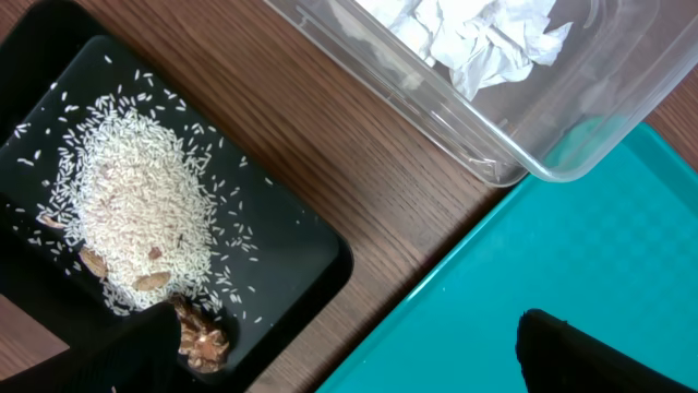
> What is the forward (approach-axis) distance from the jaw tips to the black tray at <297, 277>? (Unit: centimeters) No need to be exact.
approximately 16 centimeters
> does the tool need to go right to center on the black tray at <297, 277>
no
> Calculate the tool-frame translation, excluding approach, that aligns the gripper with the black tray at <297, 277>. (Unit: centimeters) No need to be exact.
left: 4 centimeters; down: 11 centimeters
